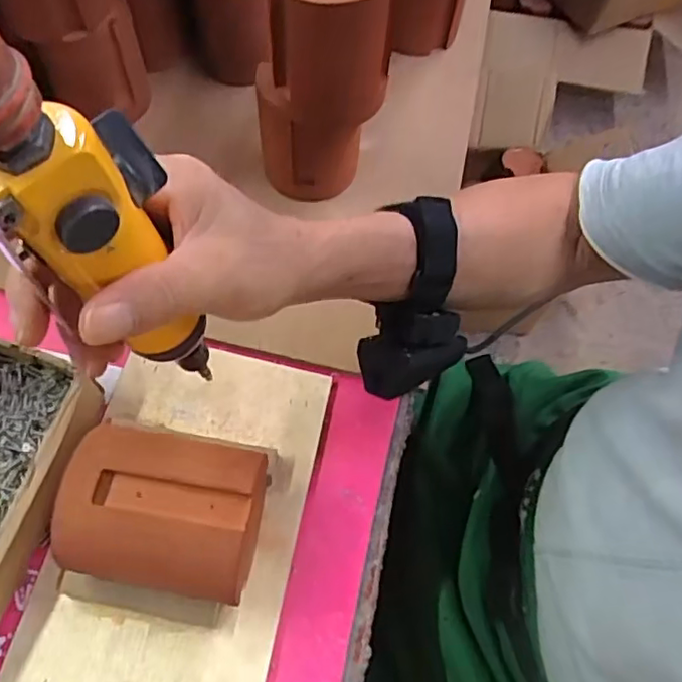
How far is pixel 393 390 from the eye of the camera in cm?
33.4

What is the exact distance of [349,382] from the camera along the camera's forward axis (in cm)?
44.6

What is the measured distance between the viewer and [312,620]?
0.379 m

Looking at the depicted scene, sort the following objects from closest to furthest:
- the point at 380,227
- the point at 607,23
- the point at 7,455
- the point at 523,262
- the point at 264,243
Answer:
the point at 264,243 < the point at 380,227 < the point at 523,262 < the point at 7,455 < the point at 607,23

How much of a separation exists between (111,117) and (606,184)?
0.276 m

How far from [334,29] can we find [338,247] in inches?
5.36

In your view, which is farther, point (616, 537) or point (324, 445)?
point (324, 445)

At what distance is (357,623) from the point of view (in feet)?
1.255

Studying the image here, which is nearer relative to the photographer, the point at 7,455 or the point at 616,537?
the point at 616,537

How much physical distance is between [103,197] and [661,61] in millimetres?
1620

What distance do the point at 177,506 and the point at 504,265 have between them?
8.67 inches

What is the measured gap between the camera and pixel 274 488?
40.3 cm

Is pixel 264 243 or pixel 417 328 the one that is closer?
pixel 264 243

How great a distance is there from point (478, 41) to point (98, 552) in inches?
21.08

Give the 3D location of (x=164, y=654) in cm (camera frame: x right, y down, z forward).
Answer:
(-10.1, 17.5, 36.1)

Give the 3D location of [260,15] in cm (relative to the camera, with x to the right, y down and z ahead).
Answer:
(-6.8, -27.3, 48.4)

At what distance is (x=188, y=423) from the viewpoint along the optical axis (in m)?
0.416

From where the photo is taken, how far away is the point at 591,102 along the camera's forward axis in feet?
4.866

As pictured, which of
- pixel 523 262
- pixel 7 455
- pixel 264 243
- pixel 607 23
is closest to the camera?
pixel 264 243

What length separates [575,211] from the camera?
0.365 m

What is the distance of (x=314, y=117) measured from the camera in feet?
1.294

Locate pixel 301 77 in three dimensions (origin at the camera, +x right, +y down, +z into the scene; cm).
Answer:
(-2.5, -16.3, 36.3)

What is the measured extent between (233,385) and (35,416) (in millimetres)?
133
